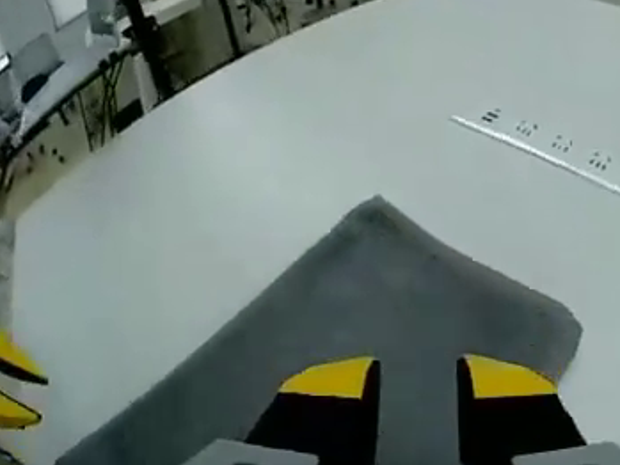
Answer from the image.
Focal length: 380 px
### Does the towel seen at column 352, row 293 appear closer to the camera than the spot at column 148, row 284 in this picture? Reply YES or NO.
YES

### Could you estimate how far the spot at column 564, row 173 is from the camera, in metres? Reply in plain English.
In camera coordinates, the spot at column 564, row 173 has a depth of 0.268 m.

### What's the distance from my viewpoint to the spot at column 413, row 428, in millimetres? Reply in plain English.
The distance between the lens and the spot at column 413, row 428 is 189 mm.

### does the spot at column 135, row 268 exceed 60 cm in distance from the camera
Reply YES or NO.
NO

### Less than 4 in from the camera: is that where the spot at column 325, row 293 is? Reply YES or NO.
NO

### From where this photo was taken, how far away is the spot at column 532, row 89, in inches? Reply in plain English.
The spot at column 532, row 89 is at a depth of 14.1 in.

